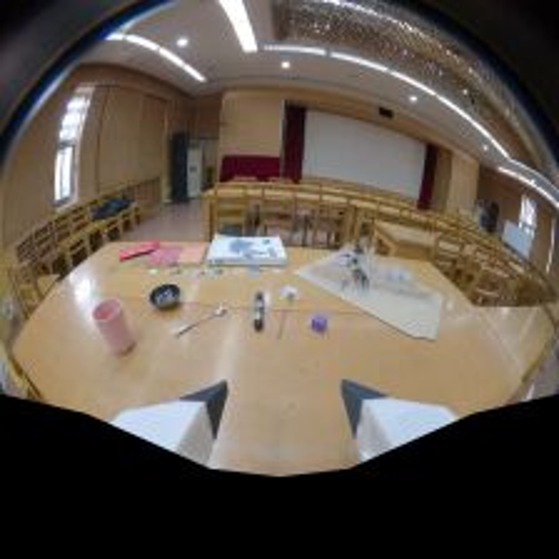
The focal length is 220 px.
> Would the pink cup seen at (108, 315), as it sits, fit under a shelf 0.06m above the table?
nope
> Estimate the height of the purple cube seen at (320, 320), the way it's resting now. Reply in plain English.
The purple cube seen at (320, 320) stands 0.027m high.
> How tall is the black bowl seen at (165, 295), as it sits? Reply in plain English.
In this pose, the height of the black bowl seen at (165, 295) is 0.028m.
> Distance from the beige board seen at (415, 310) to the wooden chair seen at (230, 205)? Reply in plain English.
The actual distance between the wooden chair seen at (230, 205) and the beige board seen at (415, 310) is close to 2.193m.
